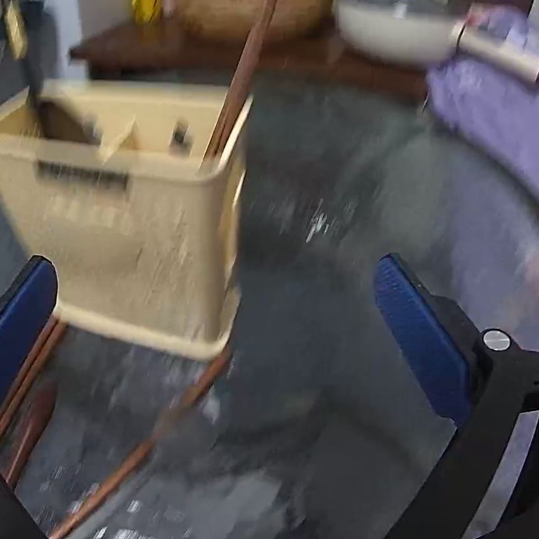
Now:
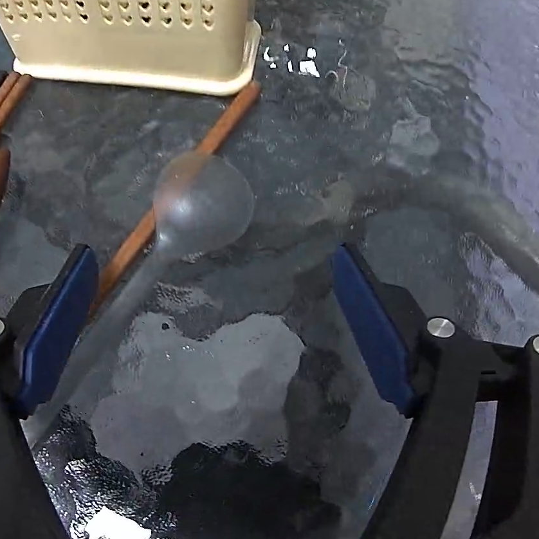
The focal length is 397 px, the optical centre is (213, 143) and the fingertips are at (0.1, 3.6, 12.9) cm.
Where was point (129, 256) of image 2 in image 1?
[133, 464]
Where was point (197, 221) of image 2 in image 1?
[179, 445]
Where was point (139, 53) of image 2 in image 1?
[145, 320]
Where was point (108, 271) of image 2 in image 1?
[121, 470]
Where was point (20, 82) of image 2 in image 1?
[59, 326]
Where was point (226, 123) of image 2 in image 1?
[202, 383]
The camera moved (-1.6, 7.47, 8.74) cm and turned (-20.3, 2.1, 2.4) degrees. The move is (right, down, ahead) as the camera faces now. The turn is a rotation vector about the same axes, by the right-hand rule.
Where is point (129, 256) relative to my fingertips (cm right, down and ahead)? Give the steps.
In image 1: (133, 464)
Lens distortion: too large to triangulate
Depth by eye ≈ 13.1 cm
Right of the camera ≈ -2.9 cm
Down from the camera ≈ 3.9 cm
Offset = (right, down, depth) - fingertips = (-2.9, 3.9, 13.1) - (0.1, 3.6, 12.9) = (-3.0, 0.3, 0.2) cm
Between the fingers? maybe
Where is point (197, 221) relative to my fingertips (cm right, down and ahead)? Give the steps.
In image 1: (179, 445)
Lens distortion: too large to triangulate
Depth by eye ≈ 14.4 cm
Right of the camera = (x - centre x) · depth / focal length = (197 - 213) · 14.4 / 397 = -0.6 cm
Down from the camera = (y - centre y) · depth / focal length = (221 - 143) · 14.4 / 397 = 2.8 cm
Offset = (right, down, depth) - fingertips = (-0.6, 2.8, 14.4) - (0.1, 3.6, 12.9) = (-0.7, -0.8, 1.5) cm
Between the fingers? no
